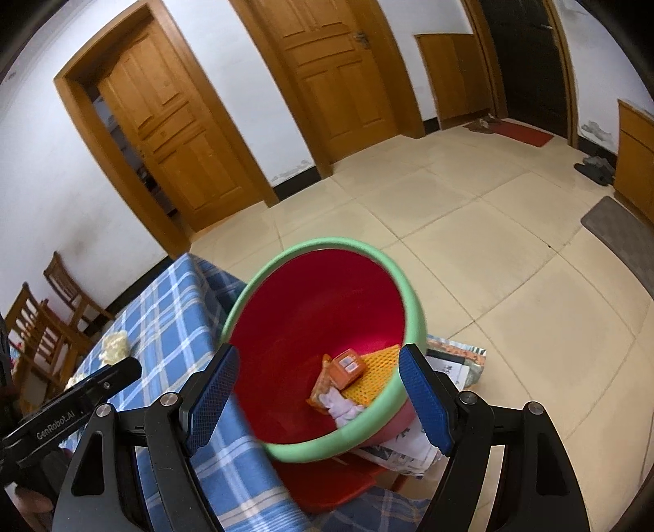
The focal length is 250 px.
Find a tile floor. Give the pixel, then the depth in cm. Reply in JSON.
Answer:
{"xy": [470, 229], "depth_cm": 91.1}

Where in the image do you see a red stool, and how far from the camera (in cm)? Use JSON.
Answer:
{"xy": [327, 479], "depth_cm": 23.3}

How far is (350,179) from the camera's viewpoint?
5.248 feet

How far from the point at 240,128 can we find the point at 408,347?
170.8 cm

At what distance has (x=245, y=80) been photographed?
3.820ft

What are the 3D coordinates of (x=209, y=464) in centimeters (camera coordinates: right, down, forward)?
(-8.9, 14.6, 14.7)

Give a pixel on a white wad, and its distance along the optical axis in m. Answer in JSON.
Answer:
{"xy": [343, 409], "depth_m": 0.361}

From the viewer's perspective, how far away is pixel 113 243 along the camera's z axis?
58.95 inches

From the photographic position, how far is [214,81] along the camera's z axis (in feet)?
3.611

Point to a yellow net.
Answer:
[376, 377]

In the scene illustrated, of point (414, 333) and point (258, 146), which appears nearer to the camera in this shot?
point (414, 333)

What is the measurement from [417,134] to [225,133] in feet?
4.804

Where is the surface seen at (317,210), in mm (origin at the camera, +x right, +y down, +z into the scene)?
(-25, -410, 1467)

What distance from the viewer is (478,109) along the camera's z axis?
159.9cm

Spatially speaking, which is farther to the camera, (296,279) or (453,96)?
(453,96)

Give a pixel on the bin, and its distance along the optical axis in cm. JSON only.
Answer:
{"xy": [322, 349], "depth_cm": 44.0}

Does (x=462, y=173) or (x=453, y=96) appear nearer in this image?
(x=462, y=173)

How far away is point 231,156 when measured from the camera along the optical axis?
1641 millimetres

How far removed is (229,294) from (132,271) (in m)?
1.841

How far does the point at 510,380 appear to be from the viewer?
0.501 metres

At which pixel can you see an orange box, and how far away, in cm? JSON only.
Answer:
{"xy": [348, 368], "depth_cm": 40.5}

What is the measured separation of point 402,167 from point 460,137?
2.159ft

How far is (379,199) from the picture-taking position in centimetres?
130.0
